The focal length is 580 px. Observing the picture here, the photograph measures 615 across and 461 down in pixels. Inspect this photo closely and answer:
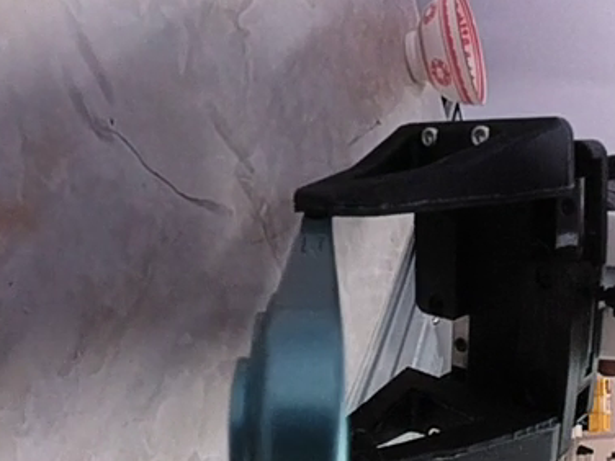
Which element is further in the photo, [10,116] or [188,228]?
[188,228]

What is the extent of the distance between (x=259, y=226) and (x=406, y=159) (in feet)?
0.32

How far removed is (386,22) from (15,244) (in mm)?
400

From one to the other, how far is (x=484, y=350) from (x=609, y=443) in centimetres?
414.8

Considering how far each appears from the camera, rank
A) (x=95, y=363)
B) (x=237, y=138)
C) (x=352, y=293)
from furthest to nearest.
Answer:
1. (x=352, y=293)
2. (x=237, y=138)
3. (x=95, y=363)

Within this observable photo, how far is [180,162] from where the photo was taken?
0.671 feet

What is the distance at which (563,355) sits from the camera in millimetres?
169

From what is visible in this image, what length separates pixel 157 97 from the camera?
0.20m

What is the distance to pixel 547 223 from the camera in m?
0.18

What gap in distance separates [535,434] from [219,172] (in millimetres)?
151

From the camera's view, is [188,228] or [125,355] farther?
[188,228]

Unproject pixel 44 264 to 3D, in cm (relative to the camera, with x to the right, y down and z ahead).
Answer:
(-7.1, 1.0, 14.6)

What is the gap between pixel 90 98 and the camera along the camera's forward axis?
165 millimetres

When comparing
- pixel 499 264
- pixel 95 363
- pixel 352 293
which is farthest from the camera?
pixel 352 293

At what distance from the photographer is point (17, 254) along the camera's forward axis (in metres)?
0.14

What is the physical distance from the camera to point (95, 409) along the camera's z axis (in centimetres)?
15.7

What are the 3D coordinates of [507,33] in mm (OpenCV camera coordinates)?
(243, -233, 638)

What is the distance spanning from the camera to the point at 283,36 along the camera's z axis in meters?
0.29

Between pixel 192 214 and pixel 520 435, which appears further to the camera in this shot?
pixel 192 214

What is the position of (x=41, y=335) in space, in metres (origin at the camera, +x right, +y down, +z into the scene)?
(-0.071, 0.030, 0.143)

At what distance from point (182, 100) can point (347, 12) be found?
21.6 centimetres

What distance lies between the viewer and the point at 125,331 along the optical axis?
172mm
